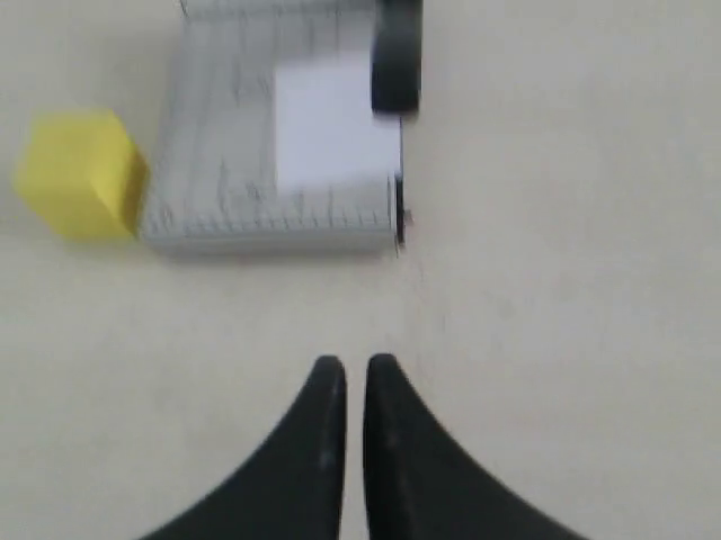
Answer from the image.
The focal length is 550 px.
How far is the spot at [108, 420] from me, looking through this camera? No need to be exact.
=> The camera is 0.36 m from the spot at [108, 420].
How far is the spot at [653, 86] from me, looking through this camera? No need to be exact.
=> The camera is 0.44 m from the spot at [653, 86].
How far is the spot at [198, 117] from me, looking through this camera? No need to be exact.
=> The camera is 0.43 m from the spot at [198, 117].
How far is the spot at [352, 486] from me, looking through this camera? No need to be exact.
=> The camera is 0.33 m from the spot at [352, 486].
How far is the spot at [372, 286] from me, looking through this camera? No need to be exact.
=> The camera is 0.39 m from the spot at [372, 286].
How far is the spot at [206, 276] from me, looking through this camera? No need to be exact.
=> The camera is 0.41 m from the spot at [206, 276].
